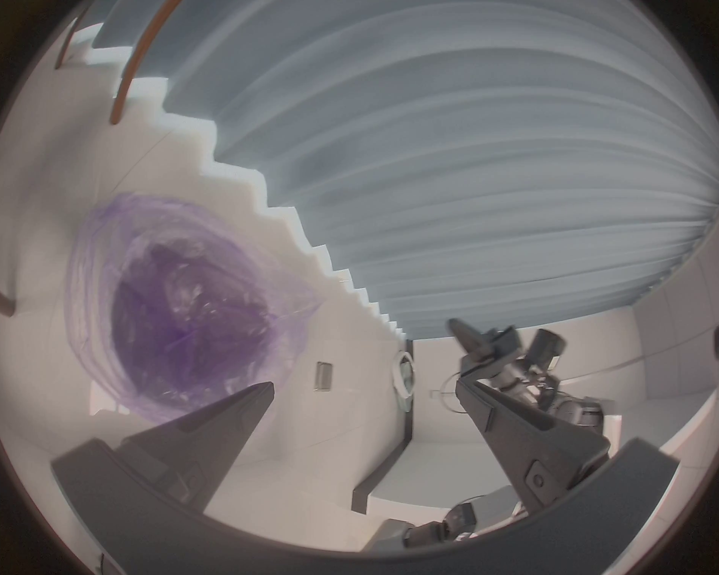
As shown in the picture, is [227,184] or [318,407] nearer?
[227,184]

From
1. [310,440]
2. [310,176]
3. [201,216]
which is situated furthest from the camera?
[310,440]

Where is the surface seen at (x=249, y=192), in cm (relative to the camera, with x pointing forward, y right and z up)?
(53.8, -35.1, 30.1)

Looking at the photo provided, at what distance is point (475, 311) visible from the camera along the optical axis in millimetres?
1191

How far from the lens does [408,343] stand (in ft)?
6.67

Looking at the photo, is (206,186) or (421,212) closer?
(206,186)

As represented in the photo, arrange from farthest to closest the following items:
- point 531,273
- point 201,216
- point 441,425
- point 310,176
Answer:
1. point 441,425
2. point 531,273
3. point 310,176
4. point 201,216

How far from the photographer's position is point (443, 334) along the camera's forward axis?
1.79 metres

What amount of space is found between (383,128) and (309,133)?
18.2cm

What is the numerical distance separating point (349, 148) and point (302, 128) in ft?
0.42

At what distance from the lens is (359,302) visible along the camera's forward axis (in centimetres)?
114.4

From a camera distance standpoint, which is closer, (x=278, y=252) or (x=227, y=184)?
(x=227, y=184)

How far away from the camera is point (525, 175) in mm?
388

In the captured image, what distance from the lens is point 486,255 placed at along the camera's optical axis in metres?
0.70

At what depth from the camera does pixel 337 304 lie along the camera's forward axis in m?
0.94

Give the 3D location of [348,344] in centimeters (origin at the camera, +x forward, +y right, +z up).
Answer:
(97.4, -5.5, -29.1)

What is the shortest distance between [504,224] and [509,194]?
0.13 metres

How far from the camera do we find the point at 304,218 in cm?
66.2

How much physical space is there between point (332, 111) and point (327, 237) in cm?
43.1

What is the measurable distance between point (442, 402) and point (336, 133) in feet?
6.93

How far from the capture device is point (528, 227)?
52.9cm

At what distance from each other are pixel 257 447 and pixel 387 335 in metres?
1.19

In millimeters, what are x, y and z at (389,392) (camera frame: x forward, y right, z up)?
(1436, 240, -830)
